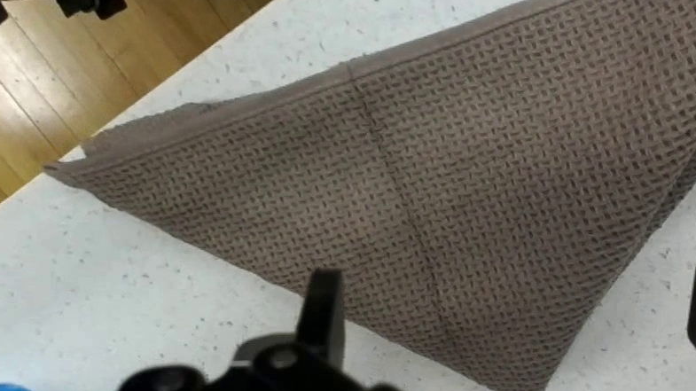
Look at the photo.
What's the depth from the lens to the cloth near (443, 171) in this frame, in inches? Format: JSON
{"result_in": 11.0}
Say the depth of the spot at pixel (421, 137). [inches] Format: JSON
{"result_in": 10.9}
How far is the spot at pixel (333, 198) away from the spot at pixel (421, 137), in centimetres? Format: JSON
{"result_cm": 4.8}
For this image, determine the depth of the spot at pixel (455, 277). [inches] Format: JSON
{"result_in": 11.2}
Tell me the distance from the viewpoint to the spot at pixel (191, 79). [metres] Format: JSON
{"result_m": 0.312}
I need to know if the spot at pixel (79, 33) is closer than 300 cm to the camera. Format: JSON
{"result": true}
